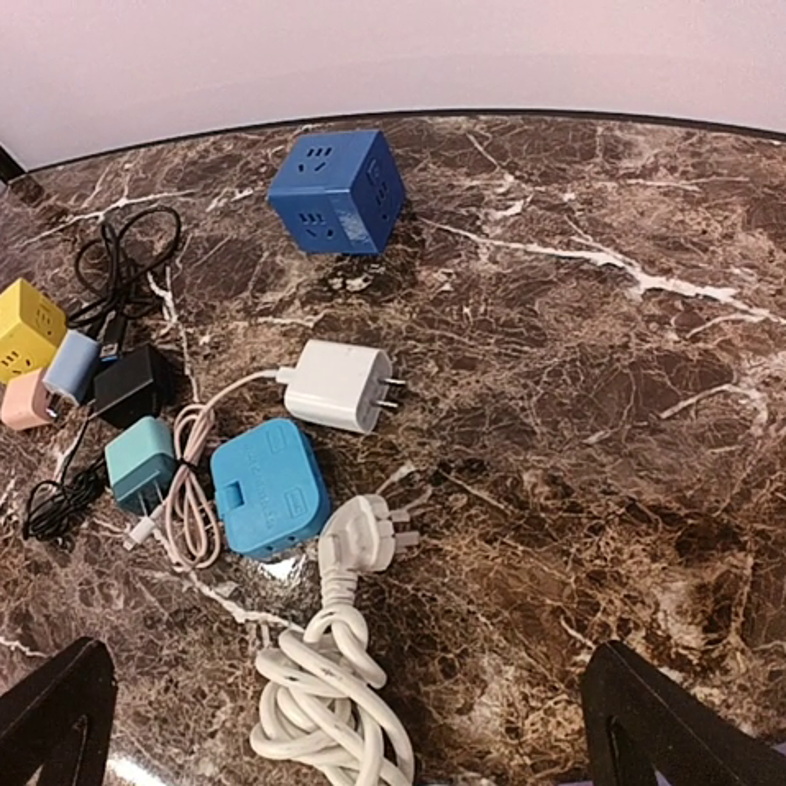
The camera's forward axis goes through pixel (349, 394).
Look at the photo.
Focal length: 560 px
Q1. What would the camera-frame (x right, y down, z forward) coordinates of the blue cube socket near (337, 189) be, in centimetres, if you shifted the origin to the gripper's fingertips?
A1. (-0.7, -16.7, 20.9)

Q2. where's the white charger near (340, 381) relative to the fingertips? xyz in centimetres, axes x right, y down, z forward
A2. (-0.4, -5.9, 18.7)

